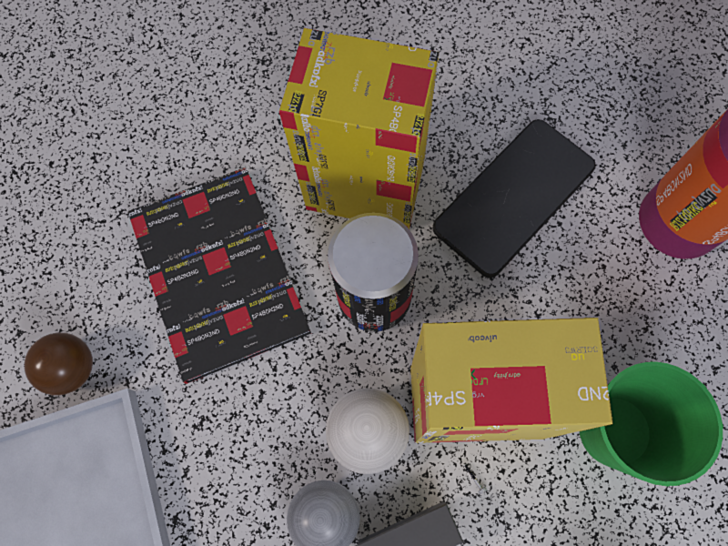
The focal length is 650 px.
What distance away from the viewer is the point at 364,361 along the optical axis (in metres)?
0.572

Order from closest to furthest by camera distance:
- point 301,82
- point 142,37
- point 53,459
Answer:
1. point 301,82
2. point 53,459
3. point 142,37

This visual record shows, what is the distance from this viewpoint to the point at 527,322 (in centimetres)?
40.0

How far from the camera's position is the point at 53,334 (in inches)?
21.42

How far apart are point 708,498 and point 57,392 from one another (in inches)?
21.20

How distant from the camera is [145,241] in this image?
0.597 meters

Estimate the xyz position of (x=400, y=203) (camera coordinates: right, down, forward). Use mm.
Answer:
(31, -59, 550)

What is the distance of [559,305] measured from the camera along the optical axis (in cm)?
58.2

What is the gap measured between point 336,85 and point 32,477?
1.336 feet

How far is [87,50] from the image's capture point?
0.674 meters

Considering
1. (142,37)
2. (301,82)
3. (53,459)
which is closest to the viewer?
(301,82)

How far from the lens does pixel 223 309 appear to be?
1.890ft

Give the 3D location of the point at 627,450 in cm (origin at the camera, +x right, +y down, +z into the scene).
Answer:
(21.8, 14.7, 54.0)

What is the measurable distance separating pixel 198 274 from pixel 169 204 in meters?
0.076

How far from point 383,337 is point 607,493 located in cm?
22.4

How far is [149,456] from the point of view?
551 millimetres

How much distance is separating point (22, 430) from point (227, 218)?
24.7 centimetres

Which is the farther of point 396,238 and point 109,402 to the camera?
point 109,402

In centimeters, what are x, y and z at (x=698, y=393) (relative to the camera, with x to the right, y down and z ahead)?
(24.1, 8.7, 47.2)

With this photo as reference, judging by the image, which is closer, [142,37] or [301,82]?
[301,82]

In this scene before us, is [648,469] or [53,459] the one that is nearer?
[648,469]

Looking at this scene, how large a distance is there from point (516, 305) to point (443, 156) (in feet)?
0.524

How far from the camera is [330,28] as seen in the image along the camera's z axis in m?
0.675
